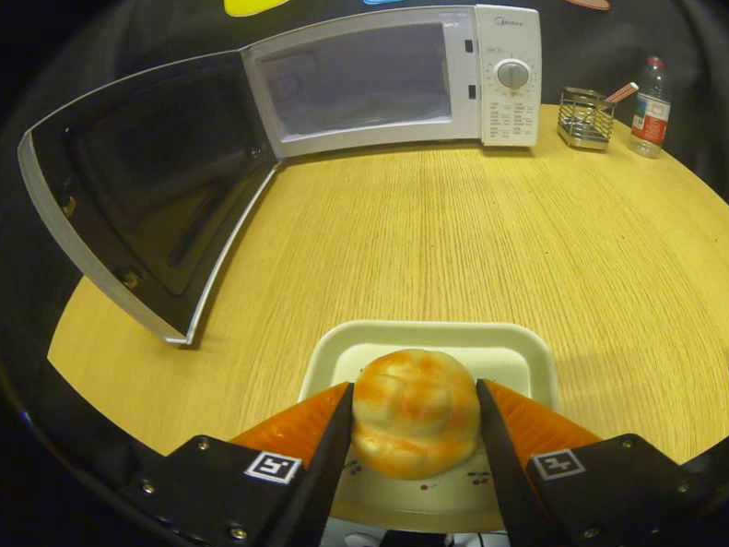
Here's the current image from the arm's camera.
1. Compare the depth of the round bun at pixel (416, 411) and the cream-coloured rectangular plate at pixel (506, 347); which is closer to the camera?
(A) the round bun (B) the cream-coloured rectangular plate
(A) the round bun
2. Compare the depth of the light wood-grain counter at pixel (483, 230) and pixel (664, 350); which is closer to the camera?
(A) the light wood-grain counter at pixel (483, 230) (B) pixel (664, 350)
(B) pixel (664, 350)
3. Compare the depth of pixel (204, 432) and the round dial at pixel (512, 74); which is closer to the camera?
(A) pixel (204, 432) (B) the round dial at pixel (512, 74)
(A) pixel (204, 432)
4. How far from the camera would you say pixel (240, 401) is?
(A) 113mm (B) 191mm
(B) 191mm
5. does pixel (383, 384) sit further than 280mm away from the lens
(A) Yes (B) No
(B) No
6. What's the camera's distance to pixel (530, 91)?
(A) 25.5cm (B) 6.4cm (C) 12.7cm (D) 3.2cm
(A) 25.5cm
